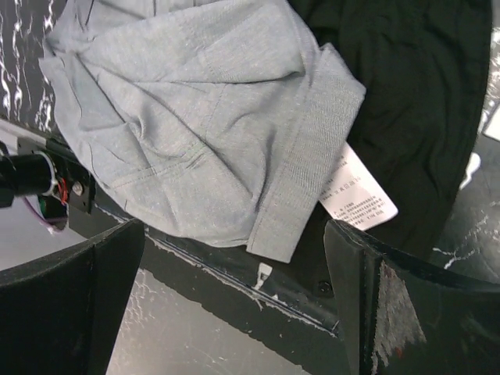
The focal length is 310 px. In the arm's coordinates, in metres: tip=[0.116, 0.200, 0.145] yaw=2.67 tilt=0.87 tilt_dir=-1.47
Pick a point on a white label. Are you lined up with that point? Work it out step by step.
White label: pixel (355, 199)
Spot straight below the gripper: (301, 195)
Error right in the image: about 0.031 m
Error up in the image: about -0.004 m
Image right, in the arm's axes = (cos(yaw), sin(yaw)) = (cos(2.67), sin(2.67)) = (-0.891, 0.454)
Image up, in the arm's axes = (-sin(yaw), cos(yaw)) = (-0.454, -0.891)
Move = error right * image right + error up * image up = 0.031 * (-0.891, 0.454) + (-0.004) * (-0.454, -0.891) = (-0.026, 0.018) m
Target = tip + move = (0.116, 0.200) + (-0.026, 0.018) = (0.090, 0.218) m
Length of the move = sqrt((-0.026)^2 + 0.018^2) = 0.032 m
Lined up (within 0.02 m)? 0.032 >= 0.02, so no
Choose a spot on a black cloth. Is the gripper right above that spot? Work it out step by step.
Black cloth: pixel (417, 52)
Spot straight below the gripper: (301, 195)
Error right in the image: about 0.065 m
Error up in the image: about 0.098 m
Image right, in the arm's axes = (cos(yaw), sin(yaw)) = (cos(2.67), sin(2.67)) = (-0.891, 0.454)
Image up, in the arm's axes = (-sin(yaw), cos(yaw)) = (-0.454, -0.891)
Move = error right * image right + error up * image up = 0.065 * (-0.891, 0.454) + 0.098 * (-0.454, -0.891) = (-0.102, -0.058) m
Target = tip + move = (0.116, 0.200) + (-0.102, -0.058) = (0.014, 0.142) m
Length of the move = sqrt((-0.102)^2 + (-0.058)^2) = 0.117 m
Lined up (within 0.02 m)? 0.117 >= 0.02, so no
